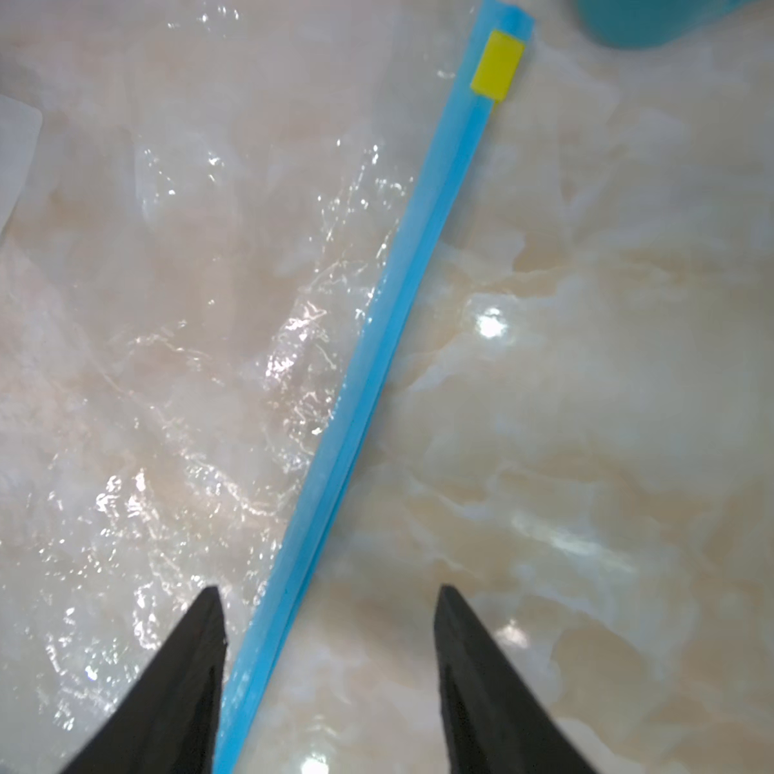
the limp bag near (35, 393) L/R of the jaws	Left.
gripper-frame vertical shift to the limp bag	Up by 16 mm.
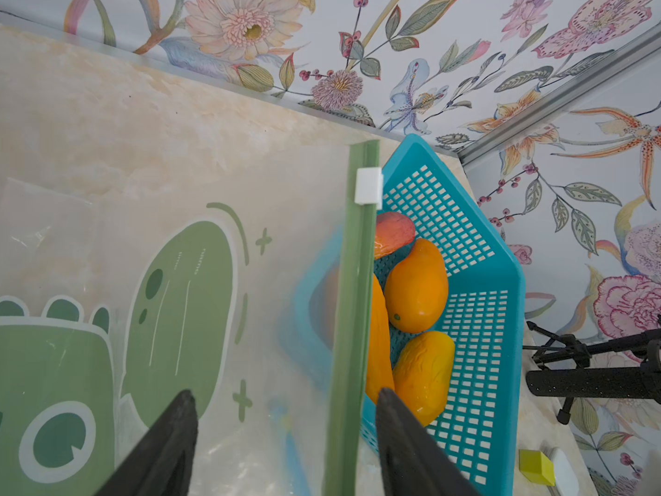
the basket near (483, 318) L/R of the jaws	Right.
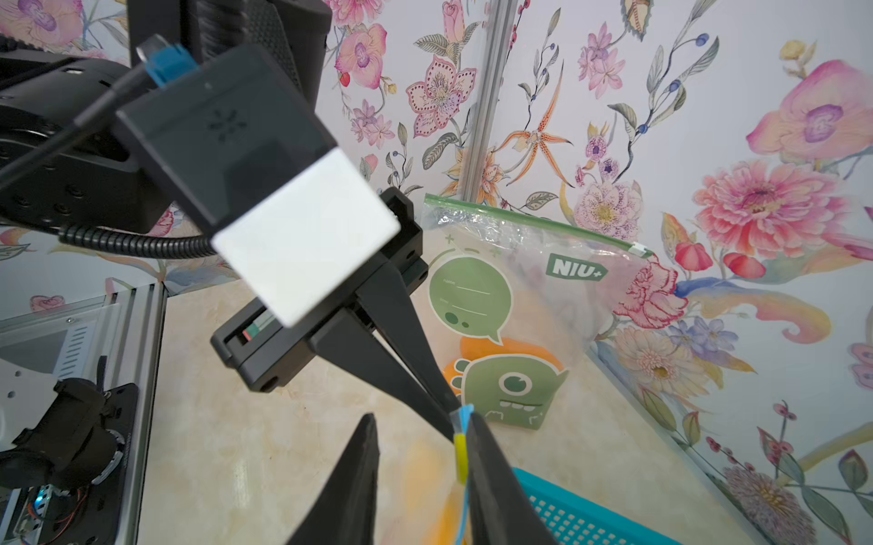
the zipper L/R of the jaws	Right.
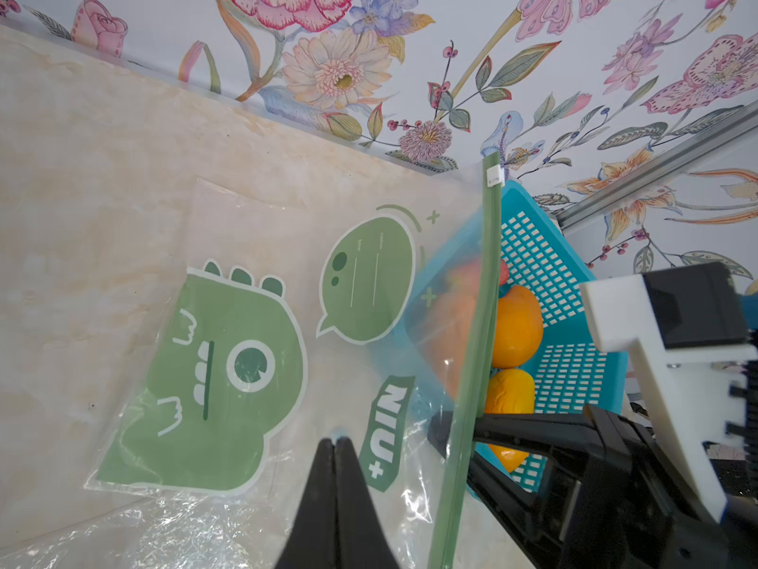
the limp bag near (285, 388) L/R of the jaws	Left.
